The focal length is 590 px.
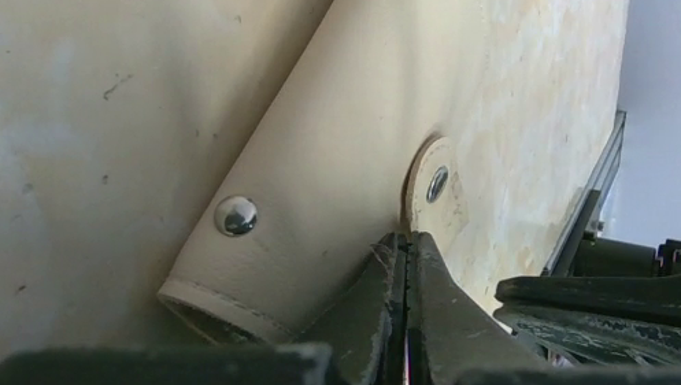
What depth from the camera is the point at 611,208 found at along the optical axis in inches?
29.52

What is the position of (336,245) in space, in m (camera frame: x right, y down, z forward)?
(0.000, 0.010, 0.117)

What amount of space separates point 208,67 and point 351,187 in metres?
0.036

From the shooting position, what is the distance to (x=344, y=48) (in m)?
0.114

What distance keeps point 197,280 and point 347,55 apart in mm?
49

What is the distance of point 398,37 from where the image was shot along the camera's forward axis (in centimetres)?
12.4

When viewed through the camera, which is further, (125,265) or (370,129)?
(370,129)

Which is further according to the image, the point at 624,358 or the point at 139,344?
the point at 624,358

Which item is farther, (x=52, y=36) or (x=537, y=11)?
(x=537, y=11)

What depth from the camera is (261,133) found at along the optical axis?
11.0 cm

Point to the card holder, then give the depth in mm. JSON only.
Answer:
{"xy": [348, 111], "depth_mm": 114}

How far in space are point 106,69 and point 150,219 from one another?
0.025 m

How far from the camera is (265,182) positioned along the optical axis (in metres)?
0.104

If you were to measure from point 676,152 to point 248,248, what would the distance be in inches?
29.45

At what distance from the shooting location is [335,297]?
11.8 cm

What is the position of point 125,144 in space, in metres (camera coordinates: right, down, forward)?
(-0.032, -0.007, 0.092)

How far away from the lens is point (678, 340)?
0.144 meters

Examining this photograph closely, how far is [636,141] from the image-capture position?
2.385ft
